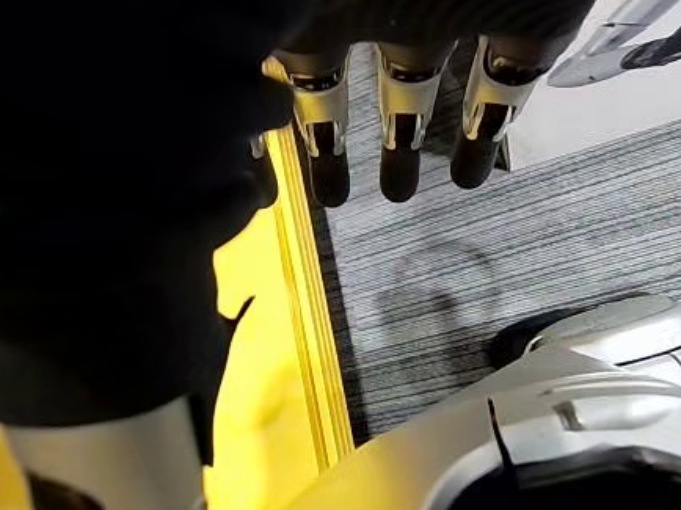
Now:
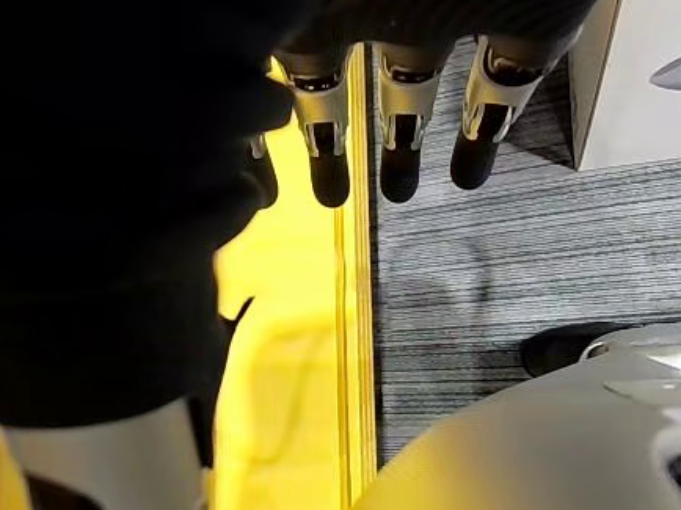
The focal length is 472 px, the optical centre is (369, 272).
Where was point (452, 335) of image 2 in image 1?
[422, 346]
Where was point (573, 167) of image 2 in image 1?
[505, 168]
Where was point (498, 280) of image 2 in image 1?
[455, 286]
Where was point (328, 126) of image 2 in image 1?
on the gripper
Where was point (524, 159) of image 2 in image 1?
hidden
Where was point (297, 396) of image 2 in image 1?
[272, 436]
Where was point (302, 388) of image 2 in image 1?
[275, 427]
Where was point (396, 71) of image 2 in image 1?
on the gripper
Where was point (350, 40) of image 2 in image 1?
on the gripper
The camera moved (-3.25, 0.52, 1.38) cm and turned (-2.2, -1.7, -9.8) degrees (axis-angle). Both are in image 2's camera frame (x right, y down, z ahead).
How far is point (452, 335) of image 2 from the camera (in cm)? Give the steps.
In image 1: (422, 346)
Lens distortion: small
Corrected for the turn = (422, 346) rotated by (2.2, 1.7, 9.8) degrees = (424, 337)
Shift in x = 424 - 452 = -28 px
Pixels from centre = 424 - 369 = 55 px
Depth = (focal length * move right - pixels from centre * move ahead) / shift = (472 * (-3.25) - 55 * 1.38) / (-28) = (-1534 - 75.9) / (-28) = -1609.9 / (-28) = 57.5 cm
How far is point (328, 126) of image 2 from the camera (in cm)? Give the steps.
In image 1: it moves with the camera, so can't triangulate
Depth ~ 13.1 cm
